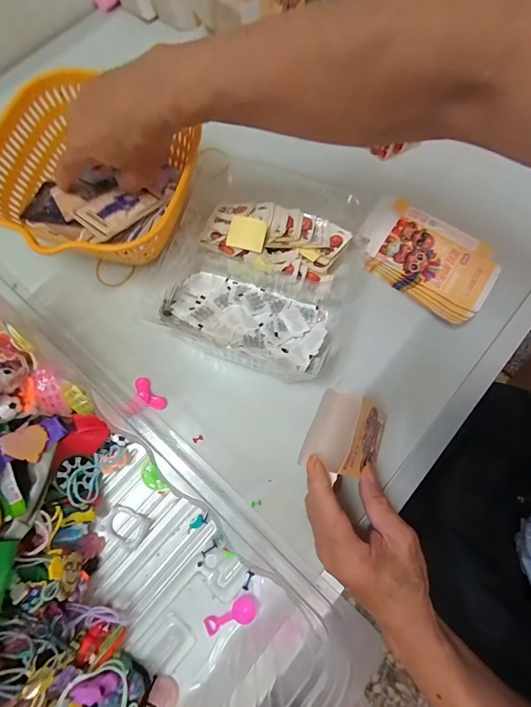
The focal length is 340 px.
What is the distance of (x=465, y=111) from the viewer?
22.2cm

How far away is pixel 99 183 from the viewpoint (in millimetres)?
382

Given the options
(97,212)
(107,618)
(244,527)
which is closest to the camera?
(244,527)

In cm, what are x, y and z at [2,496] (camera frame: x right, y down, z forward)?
(-22.2, 12.2, 28.4)

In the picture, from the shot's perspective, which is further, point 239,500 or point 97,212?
point 97,212

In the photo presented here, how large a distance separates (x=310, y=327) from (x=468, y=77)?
0.732 feet

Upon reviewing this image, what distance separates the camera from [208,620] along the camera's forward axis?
303 mm

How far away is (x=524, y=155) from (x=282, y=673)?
371mm

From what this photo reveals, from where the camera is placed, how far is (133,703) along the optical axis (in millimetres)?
270

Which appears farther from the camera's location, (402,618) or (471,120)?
(402,618)

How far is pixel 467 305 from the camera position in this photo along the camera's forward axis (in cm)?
35.1

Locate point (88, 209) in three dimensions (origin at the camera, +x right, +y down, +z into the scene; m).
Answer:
(-0.187, -0.151, 0.368)

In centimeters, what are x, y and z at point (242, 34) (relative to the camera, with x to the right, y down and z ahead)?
(-1.5, -21.0, 23.7)

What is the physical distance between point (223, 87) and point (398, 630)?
1.422 feet

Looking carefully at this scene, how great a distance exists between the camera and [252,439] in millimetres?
359

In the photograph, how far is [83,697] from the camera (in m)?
0.267

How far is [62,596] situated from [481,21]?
483 millimetres

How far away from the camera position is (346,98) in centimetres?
23.7

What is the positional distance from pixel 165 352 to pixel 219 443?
0.116 m

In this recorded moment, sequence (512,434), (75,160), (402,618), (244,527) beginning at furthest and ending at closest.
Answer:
(512,434)
(75,160)
(402,618)
(244,527)

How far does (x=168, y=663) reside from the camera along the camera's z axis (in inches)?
11.50

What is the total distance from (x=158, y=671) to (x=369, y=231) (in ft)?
1.564

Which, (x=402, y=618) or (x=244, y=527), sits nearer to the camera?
(x=244, y=527)
